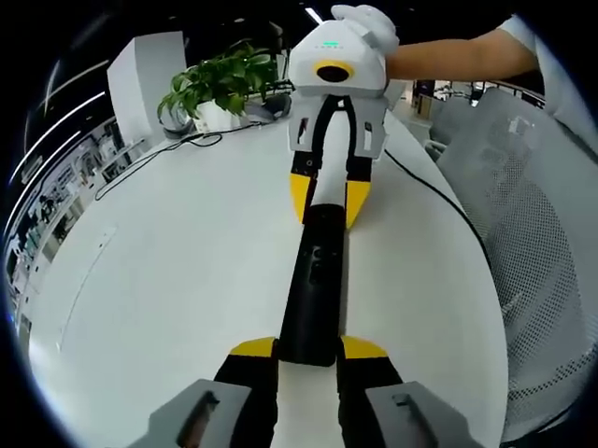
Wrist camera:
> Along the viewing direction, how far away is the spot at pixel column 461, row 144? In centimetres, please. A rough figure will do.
about 25cm
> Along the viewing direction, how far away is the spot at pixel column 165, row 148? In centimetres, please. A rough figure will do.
about 56cm
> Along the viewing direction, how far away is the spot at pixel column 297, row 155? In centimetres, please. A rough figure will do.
about 18cm
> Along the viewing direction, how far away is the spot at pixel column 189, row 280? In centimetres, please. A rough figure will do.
about 17cm
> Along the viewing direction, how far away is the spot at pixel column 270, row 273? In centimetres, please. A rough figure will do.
about 17cm
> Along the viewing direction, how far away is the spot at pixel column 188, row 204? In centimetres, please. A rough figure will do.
about 26cm
